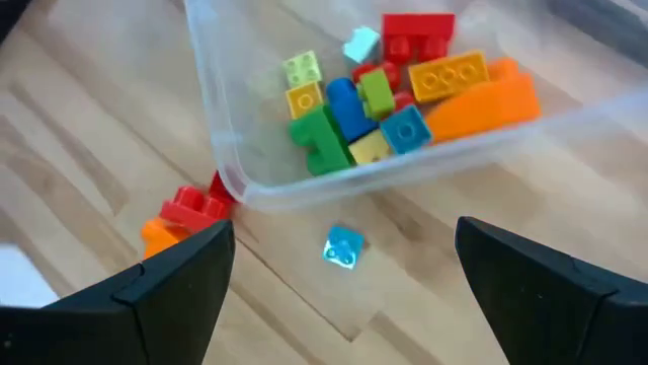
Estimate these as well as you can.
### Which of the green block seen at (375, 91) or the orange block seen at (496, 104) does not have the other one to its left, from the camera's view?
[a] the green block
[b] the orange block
a

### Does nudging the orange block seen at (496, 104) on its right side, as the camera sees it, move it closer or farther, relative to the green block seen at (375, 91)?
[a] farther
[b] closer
b

